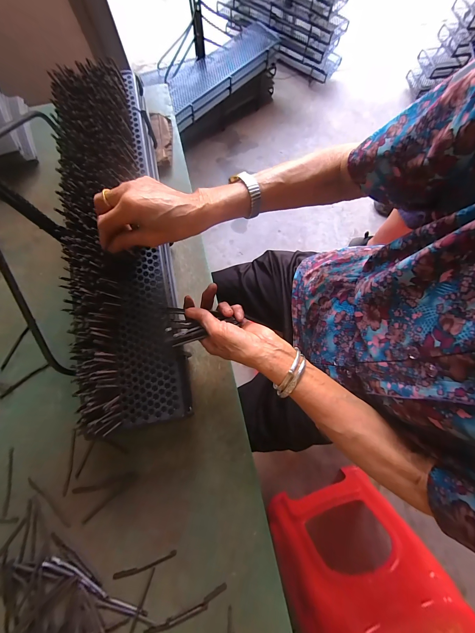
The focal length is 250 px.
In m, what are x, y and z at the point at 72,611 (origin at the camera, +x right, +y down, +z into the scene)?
(-0.238, 0.425, 0.361)

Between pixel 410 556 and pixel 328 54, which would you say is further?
pixel 328 54

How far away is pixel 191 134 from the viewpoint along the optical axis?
1.258 metres

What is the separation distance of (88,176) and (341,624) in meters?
0.984

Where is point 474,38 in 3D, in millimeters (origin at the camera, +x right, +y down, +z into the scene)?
(1040, -1221, 1101)

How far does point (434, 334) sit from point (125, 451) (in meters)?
0.452

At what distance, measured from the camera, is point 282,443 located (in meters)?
0.501

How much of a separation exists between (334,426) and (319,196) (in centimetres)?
31.9

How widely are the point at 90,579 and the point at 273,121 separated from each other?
6.067ft

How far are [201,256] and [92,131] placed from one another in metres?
0.251

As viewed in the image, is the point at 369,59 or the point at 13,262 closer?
the point at 13,262

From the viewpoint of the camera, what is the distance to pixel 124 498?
39.7 cm

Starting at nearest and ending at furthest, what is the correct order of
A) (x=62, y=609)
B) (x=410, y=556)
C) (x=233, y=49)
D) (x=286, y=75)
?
(x=62, y=609)
(x=410, y=556)
(x=233, y=49)
(x=286, y=75)

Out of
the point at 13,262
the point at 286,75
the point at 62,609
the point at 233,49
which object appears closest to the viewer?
the point at 62,609

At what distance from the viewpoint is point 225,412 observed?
423mm

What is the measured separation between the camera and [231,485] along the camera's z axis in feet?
1.317

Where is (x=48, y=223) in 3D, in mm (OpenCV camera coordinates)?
(-268, -132, 355)

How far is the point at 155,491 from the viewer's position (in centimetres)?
40.2

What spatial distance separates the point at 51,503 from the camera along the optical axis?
1.291 feet

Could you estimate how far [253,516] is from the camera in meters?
0.398

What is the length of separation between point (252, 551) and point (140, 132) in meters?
0.711

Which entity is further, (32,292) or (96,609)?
(32,292)

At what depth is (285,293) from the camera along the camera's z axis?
52.2cm
